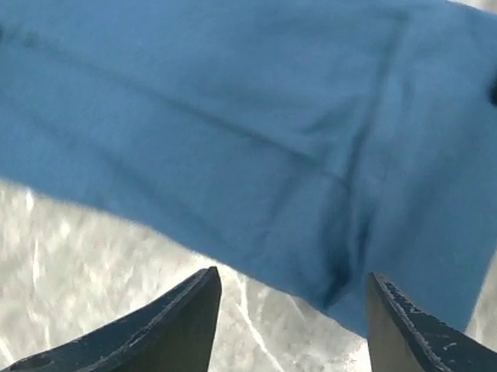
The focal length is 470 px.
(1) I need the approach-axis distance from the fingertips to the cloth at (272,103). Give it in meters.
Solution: I'd say 0.163 m.
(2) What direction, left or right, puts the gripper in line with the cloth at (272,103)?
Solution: Left, that's it.
